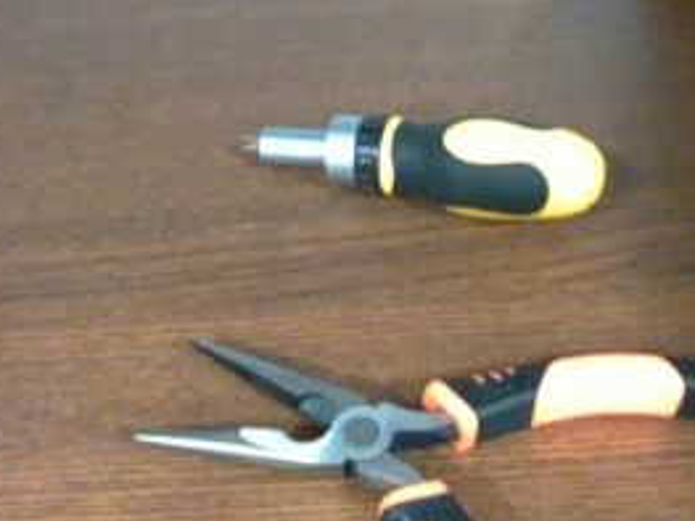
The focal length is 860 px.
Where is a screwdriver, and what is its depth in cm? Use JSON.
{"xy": [498, 167], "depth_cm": 25.1}
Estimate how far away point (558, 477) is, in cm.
22.4
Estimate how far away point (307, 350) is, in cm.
24.9
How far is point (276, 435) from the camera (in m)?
0.219
